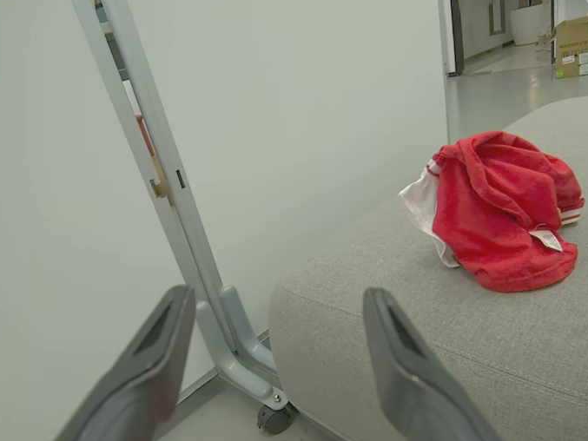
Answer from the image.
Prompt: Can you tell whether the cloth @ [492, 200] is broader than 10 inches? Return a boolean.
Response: false

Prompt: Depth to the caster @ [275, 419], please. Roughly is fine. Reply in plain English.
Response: Measured from the camera, the caster @ [275, 419] is 32 inches away.

